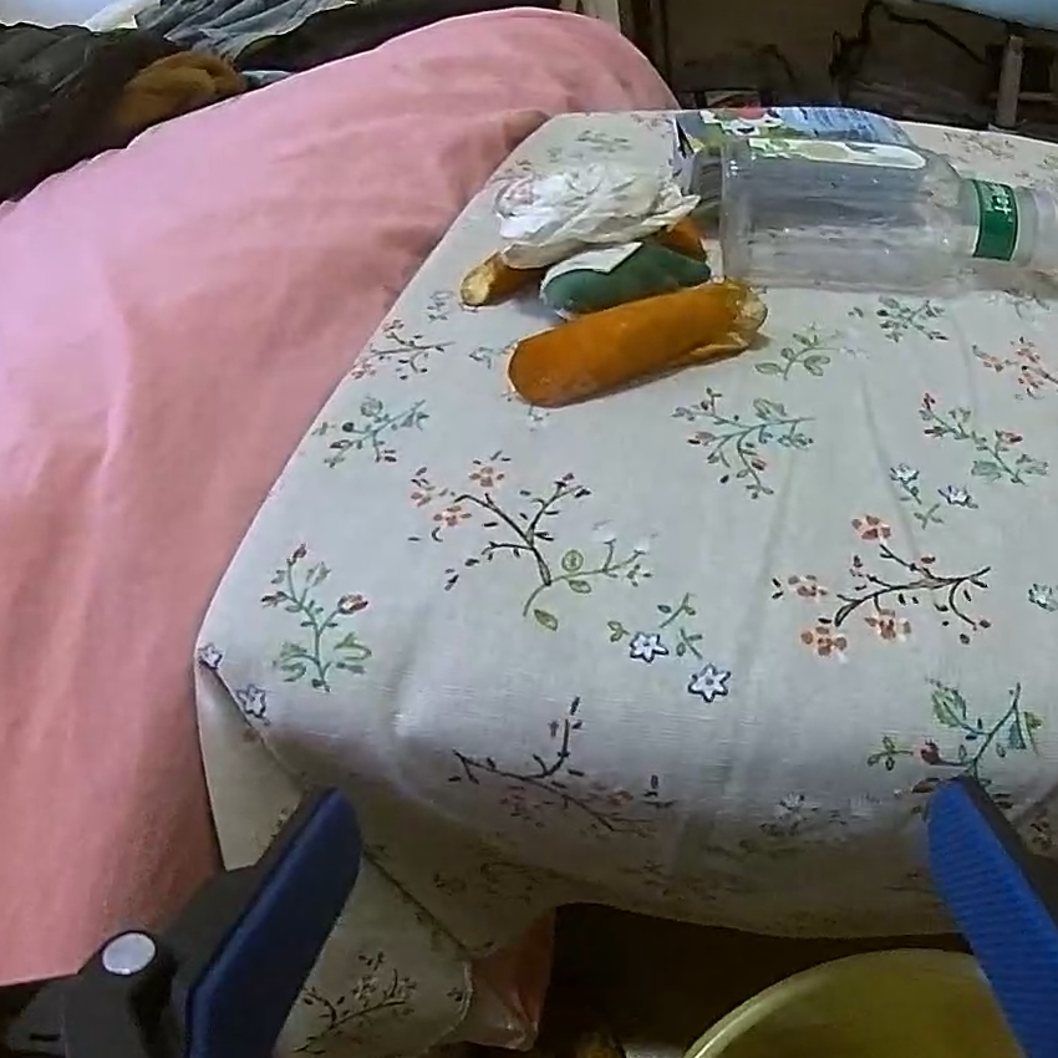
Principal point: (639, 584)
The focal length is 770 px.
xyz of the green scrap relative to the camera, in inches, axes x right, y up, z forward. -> (-0.2, 4.6, 10.6)
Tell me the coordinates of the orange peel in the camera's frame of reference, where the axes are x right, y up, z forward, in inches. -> (-0.2, 3.3, 10.0)
